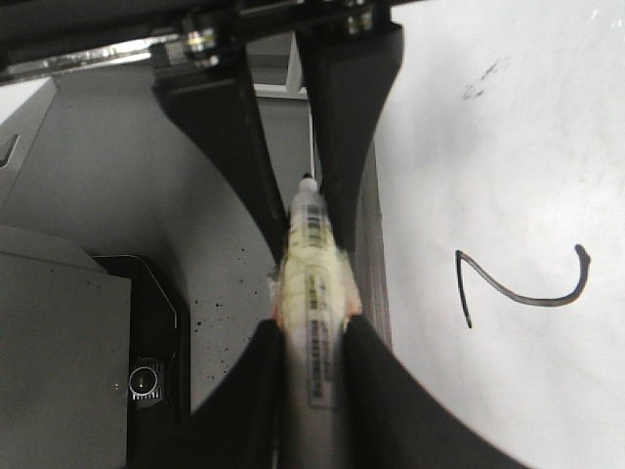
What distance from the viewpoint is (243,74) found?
0.366ft

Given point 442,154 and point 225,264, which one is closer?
point 442,154

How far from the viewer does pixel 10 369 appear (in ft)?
1.839

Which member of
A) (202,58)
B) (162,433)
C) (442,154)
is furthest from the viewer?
(162,433)

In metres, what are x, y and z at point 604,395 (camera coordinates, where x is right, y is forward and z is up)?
(0.116, 0.194, -0.069)

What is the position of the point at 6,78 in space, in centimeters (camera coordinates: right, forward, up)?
(-7.3, 11.4, 3.4)

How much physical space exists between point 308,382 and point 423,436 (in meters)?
0.030

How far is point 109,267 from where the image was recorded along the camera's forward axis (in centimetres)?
95.1

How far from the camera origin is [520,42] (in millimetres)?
255

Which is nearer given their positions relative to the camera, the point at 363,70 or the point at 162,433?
the point at 363,70

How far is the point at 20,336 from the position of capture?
586mm

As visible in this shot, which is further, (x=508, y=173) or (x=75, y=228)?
(x=75, y=228)

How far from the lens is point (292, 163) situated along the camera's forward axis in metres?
1.213

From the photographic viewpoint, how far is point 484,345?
0.235 meters

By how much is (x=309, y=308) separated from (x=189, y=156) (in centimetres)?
117.4

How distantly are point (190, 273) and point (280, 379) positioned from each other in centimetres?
106.5

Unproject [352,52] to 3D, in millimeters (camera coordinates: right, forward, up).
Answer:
(8, 112, 40)

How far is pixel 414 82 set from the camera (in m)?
0.303

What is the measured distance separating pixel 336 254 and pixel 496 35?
7.79 inches

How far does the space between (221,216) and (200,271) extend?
14.5 cm

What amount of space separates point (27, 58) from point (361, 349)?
10.0 centimetres

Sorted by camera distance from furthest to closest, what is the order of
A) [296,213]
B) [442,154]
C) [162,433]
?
[162,433] > [442,154] > [296,213]

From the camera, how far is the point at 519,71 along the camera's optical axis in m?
0.252
